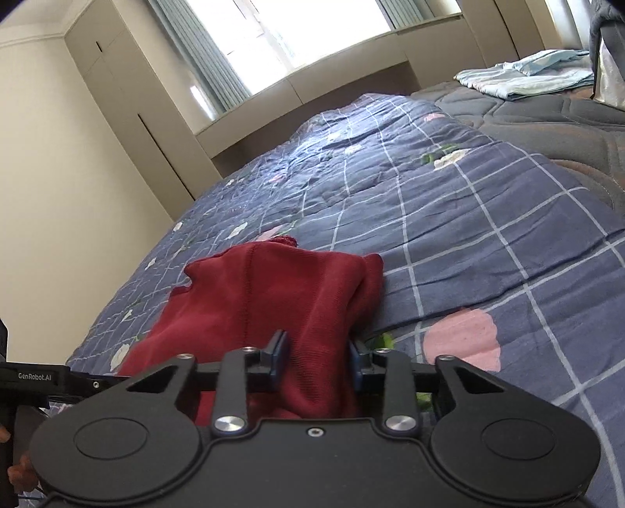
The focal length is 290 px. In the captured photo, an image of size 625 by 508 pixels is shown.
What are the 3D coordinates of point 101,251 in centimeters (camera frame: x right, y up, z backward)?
(-124.9, 9.2, -135.7)

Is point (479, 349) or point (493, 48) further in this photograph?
point (493, 48)

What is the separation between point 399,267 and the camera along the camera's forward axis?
201mm

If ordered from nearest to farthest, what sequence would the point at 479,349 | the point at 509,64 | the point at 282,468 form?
the point at 282,468 → the point at 479,349 → the point at 509,64

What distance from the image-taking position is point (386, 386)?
0.07 m

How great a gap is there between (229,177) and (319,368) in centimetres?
125.8

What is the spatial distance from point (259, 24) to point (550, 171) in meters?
2.44

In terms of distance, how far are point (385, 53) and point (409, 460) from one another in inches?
71.16

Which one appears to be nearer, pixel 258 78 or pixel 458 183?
pixel 458 183

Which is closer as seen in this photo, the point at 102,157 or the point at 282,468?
the point at 282,468

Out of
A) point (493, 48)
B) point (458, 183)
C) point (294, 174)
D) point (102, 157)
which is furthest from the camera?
point (102, 157)

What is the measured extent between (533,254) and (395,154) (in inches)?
11.24

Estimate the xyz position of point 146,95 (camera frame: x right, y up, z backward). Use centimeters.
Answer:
(-114.3, 115.0, -145.6)

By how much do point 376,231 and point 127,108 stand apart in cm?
214.0

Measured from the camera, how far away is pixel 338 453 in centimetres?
4.8

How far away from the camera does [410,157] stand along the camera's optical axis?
352mm

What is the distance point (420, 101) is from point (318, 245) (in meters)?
0.52

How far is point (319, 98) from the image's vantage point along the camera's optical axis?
62.13 inches

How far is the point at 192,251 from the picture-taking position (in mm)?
569

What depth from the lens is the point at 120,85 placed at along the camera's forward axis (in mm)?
1384

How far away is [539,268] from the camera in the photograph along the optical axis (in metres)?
0.13

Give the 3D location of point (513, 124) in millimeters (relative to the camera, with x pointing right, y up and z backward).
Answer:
(339, 246, -374)

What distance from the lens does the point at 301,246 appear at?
0.30m
